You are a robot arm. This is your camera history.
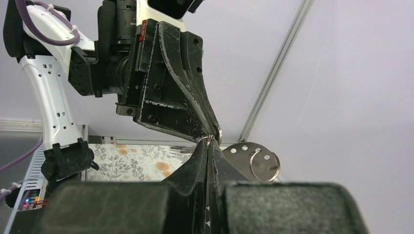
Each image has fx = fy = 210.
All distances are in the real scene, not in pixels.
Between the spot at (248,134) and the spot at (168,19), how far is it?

~93.0 centimetres.

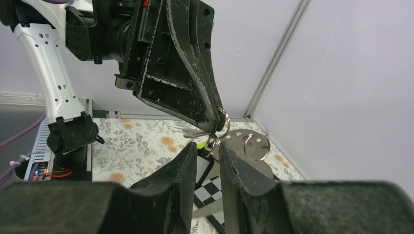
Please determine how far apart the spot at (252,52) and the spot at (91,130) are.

~68.9 centimetres.

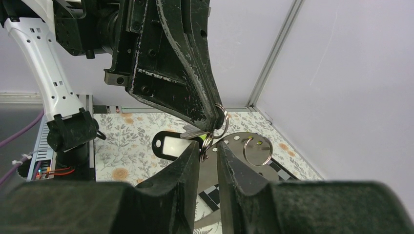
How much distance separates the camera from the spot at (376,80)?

~61.0 centimetres.

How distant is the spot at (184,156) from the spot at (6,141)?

~61.8 centimetres.

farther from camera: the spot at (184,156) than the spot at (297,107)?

No.

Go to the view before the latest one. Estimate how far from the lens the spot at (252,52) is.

~89.3 centimetres.

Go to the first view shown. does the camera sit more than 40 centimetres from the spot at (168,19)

No.

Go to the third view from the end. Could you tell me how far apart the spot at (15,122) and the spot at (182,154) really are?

~54.0 centimetres.

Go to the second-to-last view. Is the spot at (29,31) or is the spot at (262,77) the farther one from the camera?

The spot at (262,77).

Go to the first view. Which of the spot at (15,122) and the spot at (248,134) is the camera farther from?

The spot at (248,134).

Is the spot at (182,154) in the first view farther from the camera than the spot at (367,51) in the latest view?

Yes.

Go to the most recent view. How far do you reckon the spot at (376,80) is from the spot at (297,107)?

~28.7 centimetres.

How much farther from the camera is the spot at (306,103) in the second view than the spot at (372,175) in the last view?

19.5 centimetres.

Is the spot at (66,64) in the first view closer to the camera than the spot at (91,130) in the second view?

Yes.

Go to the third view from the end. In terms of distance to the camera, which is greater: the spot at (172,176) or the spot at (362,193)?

The spot at (362,193).

